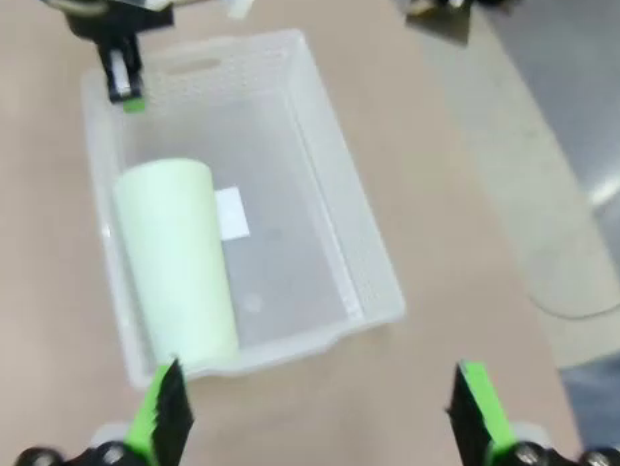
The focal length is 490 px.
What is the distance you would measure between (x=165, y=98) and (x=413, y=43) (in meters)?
0.33

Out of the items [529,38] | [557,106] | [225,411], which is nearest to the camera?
[225,411]

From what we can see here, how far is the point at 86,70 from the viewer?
520 mm

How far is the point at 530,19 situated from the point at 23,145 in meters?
2.26

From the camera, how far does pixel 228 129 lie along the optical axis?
1.657ft

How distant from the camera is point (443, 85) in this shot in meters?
1.73

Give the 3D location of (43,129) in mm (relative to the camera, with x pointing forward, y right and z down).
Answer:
(481, -297, -116)

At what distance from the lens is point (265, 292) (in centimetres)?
43.7

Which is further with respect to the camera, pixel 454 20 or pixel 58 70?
pixel 454 20

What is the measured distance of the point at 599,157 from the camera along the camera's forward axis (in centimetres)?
170.9

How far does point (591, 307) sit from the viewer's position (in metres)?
1.43

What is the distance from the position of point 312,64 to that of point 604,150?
70.15 inches

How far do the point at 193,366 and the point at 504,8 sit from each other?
2261 millimetres

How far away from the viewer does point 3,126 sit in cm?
47.6

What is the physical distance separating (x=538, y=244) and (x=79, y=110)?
144.3cm

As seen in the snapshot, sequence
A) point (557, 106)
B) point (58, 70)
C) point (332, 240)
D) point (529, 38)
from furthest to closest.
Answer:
1. point (529, 38)
2. point (557, 106)
3. point (58, 70)
4. point (332, 240)

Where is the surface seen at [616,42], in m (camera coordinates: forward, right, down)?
(2.078, 1.613, -1.010)

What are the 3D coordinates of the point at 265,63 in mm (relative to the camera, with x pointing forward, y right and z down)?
(463, -44, -168)

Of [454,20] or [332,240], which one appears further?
[454,20]

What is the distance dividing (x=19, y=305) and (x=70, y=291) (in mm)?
55

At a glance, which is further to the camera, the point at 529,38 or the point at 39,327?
the point at 529,38

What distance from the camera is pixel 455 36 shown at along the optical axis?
6.093ft

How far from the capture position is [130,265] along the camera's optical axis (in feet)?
1.25
